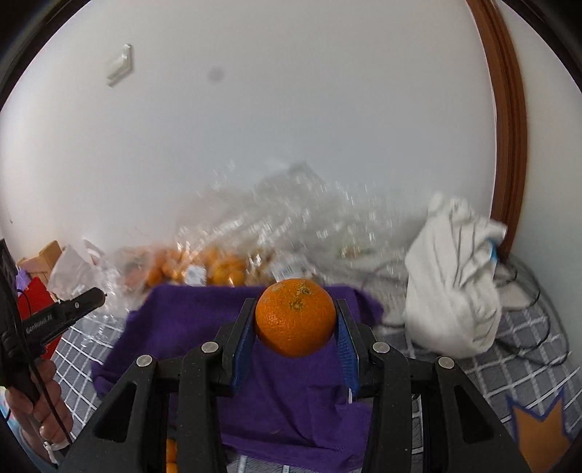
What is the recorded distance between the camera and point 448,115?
0.950ft

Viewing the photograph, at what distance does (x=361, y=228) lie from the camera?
347mm

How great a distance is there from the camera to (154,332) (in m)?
0.29

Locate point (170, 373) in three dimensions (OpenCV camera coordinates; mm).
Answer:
(-44, 45, 62)

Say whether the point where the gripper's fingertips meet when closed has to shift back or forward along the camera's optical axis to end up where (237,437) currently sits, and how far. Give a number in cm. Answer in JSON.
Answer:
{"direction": "forward", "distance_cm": 2.3}

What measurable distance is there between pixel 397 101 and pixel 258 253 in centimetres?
36.4

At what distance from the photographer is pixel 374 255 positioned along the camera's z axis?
345mm

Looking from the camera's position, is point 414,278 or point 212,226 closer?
point 414,278

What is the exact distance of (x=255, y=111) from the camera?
334mm

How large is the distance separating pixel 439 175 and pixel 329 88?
260 millimetres

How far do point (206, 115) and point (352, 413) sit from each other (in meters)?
0.48

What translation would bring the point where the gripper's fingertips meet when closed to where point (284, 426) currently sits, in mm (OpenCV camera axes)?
(-11, 135, 36)

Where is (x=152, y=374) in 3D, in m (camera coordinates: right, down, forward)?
(-0.048, 0.042, 0.055)

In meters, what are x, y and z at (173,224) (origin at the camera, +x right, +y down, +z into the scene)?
(-0.278, -0.054, 0.457)

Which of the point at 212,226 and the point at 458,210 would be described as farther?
the point at 212,226

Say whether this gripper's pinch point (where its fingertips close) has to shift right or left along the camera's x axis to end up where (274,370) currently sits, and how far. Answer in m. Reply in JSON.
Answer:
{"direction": "left", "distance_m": 0.025}

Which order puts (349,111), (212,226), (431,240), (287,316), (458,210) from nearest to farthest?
(287,316) → (431,240) → (458,210) → (349,111) → (212,226)

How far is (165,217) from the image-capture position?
451mm

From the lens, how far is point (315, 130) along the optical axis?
0.34m

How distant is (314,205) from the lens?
1.160ft

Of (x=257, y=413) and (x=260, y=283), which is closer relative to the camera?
(x=257, y=413)

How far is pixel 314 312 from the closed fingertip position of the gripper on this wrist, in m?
0.03

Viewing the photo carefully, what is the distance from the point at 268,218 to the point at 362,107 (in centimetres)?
25.5

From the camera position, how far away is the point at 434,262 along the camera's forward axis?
0.725 feet

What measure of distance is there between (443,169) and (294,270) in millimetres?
341

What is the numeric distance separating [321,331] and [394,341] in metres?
0.18

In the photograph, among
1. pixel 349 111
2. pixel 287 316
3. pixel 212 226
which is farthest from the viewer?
pixel 212 226
